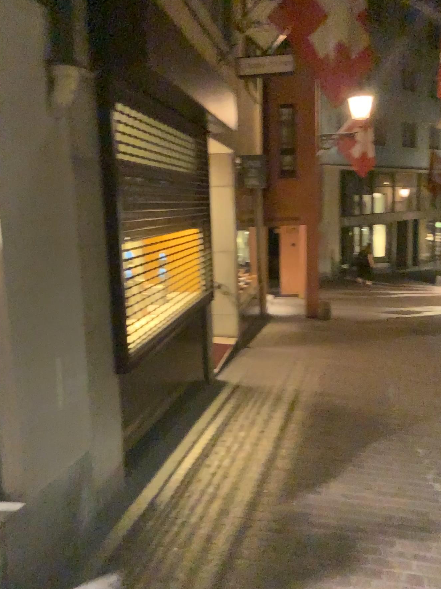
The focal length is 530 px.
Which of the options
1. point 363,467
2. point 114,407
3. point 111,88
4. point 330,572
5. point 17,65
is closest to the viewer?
point 17,65

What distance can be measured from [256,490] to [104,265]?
5.84ft

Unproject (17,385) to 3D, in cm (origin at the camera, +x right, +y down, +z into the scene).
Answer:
(-92, 41, 243)

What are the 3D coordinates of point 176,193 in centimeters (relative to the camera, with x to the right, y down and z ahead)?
(-39, -89, 466)

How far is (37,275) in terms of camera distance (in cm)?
254

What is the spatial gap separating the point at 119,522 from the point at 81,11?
9.52 ft

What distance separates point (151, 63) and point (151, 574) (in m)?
3.05

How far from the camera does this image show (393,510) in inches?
131

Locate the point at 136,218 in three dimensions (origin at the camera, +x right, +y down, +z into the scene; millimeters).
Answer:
(-598, -544, 3781)

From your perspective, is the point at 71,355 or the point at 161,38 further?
the point at 161,38

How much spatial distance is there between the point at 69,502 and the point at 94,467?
342 mm

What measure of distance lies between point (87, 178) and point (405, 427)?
11.5 feet

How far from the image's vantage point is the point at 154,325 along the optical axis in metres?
4.21

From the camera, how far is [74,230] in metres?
2.93

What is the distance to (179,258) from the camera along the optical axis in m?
4.76

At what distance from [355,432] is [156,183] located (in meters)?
2.70

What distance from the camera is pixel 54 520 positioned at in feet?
8.97

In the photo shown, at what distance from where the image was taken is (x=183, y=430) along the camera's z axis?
15.2 ft

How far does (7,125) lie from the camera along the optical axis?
2293mm

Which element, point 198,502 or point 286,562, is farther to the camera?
point 198,502

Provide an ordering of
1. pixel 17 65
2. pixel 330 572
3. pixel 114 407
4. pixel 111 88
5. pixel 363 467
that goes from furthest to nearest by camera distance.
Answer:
pixel 363 467 > pixel 114 407 > pixel 111 88 > pixel 330 572 > pixel 17 65

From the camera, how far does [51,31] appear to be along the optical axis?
2623 mm
